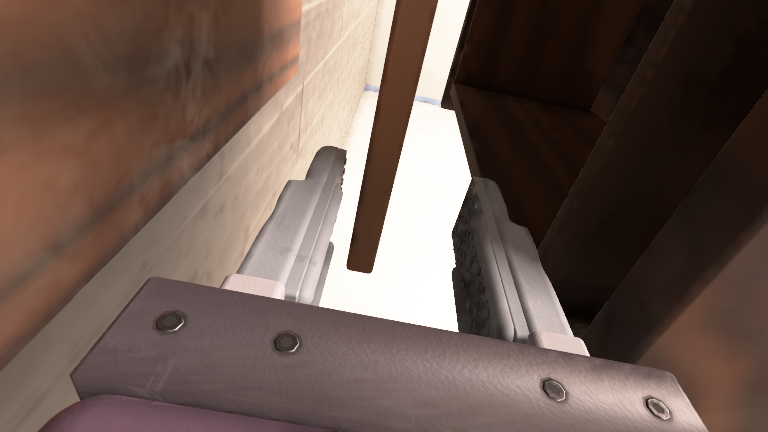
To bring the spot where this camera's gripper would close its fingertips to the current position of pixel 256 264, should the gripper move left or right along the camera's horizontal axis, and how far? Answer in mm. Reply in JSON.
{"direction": "left", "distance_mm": 35}

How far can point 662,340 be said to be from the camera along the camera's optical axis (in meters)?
0.096

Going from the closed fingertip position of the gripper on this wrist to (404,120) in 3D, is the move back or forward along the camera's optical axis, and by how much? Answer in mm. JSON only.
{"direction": "back", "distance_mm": 22}

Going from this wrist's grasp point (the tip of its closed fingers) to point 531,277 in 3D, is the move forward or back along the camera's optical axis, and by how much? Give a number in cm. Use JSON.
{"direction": "back", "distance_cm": 5.2}

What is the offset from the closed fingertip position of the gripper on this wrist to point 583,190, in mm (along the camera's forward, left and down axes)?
(-11, -66, -1)

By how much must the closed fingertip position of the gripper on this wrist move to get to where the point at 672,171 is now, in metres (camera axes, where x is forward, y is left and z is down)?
(-0.018, -0.093, -0.007)

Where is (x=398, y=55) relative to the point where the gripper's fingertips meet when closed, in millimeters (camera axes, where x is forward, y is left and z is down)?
(-33, 3, -41)

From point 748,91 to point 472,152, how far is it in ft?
0.645

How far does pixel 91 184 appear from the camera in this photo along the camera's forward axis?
0.181 metres

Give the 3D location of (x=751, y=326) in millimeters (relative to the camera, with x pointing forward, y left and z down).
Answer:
(92, -87, 26)

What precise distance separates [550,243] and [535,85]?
36.4cm

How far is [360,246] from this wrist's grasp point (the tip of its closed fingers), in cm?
2.9

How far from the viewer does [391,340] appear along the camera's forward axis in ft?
0.211

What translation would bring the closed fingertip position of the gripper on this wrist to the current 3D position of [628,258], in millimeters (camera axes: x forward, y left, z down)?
(4, -92, 26)

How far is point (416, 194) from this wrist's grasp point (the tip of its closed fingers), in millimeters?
1537

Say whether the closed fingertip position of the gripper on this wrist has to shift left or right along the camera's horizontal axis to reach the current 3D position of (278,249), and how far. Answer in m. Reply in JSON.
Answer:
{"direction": "left", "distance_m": 0.032}

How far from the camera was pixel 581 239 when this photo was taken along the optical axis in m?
0.154

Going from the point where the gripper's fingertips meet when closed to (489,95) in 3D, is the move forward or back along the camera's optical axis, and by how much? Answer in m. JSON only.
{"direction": "forward", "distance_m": 0.298}

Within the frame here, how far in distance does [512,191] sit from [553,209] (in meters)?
0.028

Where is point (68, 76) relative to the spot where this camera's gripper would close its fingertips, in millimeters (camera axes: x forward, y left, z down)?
(3, 134, -47)
